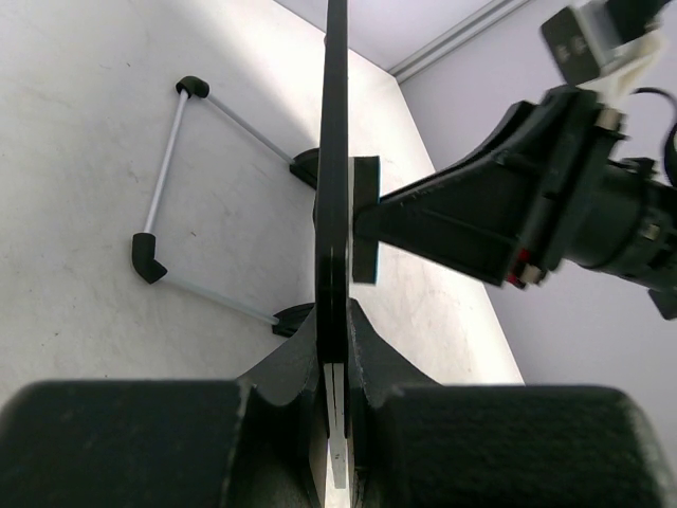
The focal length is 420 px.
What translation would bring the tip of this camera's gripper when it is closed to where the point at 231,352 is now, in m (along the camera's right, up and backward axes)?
(-0.061, -0.035, -0.085)

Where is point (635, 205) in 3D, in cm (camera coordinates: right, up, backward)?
(14.8, 2.8, -20.7)

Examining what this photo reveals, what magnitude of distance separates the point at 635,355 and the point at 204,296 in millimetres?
746

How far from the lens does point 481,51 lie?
744 mm

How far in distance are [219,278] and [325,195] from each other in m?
0.18

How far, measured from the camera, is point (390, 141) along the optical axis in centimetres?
61.6

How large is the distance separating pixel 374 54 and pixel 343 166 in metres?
0.73

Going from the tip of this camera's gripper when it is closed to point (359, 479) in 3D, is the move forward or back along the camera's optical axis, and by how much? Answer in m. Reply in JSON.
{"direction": "back", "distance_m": 0.084}

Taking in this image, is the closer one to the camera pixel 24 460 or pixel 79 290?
pixel 24 460

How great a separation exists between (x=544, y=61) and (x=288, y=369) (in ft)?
2.61

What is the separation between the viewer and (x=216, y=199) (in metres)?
0.27

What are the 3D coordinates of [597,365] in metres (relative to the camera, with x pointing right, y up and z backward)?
(0.450, -0.184, -0.721)

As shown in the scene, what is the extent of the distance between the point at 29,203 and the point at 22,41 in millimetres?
91

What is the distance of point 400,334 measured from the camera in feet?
1.34

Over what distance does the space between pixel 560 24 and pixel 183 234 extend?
239mm

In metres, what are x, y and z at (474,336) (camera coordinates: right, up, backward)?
(0.192, -0.108, -0.596)

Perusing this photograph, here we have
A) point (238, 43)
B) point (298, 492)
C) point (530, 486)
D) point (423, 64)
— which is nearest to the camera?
point (530, 486)

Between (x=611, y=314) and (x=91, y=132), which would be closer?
(x=91, y=132)

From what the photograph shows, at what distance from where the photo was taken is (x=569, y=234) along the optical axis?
201 mm

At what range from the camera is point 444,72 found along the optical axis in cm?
78.1

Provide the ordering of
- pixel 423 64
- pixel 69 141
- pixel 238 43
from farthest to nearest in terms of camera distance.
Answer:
pixel 423 64 > pixel 238 43 > pixel 69 141

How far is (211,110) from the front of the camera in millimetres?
300

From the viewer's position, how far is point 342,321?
0.10 meters

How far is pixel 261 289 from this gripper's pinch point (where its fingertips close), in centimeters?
13.5

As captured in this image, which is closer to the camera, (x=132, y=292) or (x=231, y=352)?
(x=132, y=292)

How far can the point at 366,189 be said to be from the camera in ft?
0.72

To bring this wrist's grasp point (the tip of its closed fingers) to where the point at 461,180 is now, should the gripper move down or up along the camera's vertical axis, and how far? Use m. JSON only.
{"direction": "up", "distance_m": 0.058}
